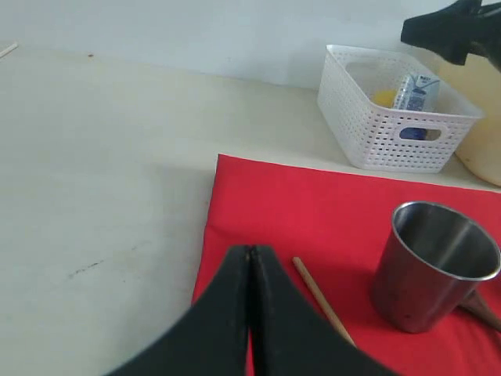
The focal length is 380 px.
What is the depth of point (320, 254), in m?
0.355
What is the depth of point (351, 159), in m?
0.497
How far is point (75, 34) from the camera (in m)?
0.633
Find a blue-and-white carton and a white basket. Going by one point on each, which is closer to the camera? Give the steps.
Blue-and-white carton: pixel (415, 89), depth ≈ 50.2 cm
White basket: pixel (395, 117), depth ≈ 44.1 cm
Compare the depths: 44.1 < 50.2
Closer: white basket
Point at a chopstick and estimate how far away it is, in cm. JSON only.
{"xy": [321, 298], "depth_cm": 31.3}
